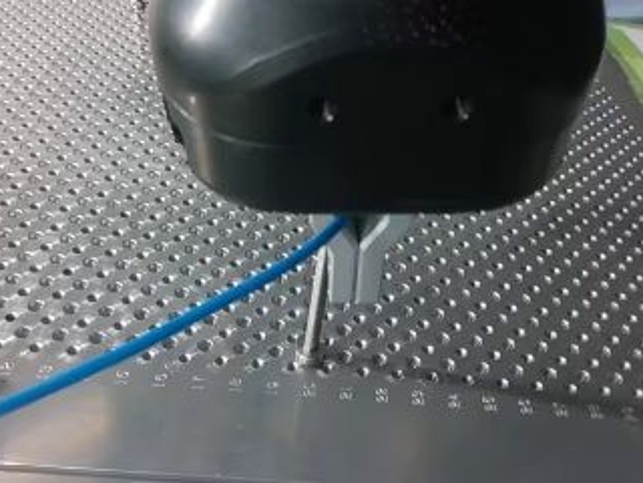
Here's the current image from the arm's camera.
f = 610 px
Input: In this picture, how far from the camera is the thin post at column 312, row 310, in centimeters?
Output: 32.0 centimeters
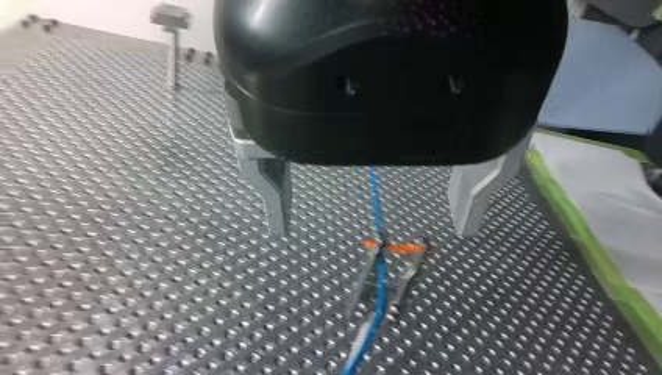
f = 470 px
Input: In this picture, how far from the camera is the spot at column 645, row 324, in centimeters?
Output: 51.1 centimeters
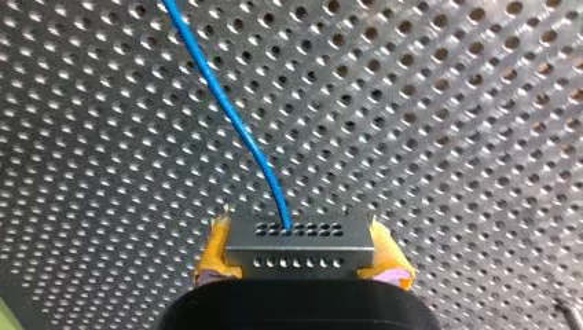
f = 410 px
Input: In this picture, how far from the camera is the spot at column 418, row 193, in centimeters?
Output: 30.9 centimeters
